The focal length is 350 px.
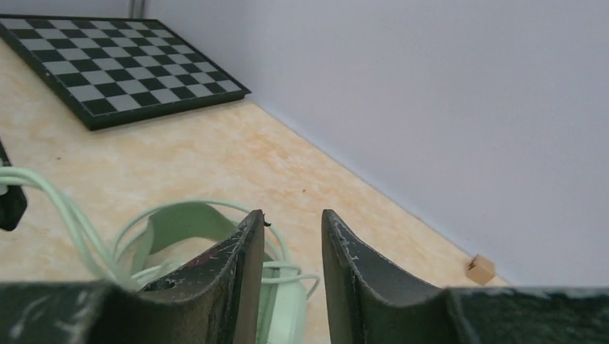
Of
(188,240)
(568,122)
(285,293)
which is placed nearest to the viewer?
(285,293)

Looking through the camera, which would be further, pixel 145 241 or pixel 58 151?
pixel 58 151

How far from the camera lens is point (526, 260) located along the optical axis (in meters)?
0.582

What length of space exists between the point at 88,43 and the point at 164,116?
208 mm

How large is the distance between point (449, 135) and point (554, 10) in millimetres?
214

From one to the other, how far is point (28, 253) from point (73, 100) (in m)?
0.238

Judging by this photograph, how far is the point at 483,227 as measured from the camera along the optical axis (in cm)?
59.8

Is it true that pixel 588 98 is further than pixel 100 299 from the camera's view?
Yes

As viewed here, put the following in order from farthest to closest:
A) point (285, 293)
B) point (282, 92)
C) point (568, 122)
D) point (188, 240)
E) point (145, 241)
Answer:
point (282, 92) > point (568, 122) > point (188, 240) > point (145, 241) > point (285, 293)

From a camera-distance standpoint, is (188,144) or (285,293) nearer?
(285,293)

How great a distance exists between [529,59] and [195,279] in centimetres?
56.1

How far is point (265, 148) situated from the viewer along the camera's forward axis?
23.73 inches

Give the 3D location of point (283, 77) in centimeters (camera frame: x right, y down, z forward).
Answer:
(-4.1, -18.7, 68.5)

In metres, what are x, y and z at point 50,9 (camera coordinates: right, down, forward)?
(-0.475, -0.305, 0.641)

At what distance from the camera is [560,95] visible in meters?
0.483

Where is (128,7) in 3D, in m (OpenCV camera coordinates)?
(-0.394, -0.368, 0.770)

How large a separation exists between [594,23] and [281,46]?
18.58 inches

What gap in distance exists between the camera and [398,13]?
1.794 ft

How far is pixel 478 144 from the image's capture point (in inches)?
21.93

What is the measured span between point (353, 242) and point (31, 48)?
2.103 ft

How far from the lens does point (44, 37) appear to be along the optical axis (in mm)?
563

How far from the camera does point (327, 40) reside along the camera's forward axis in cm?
61.8

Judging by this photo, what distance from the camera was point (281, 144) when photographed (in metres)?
0.630
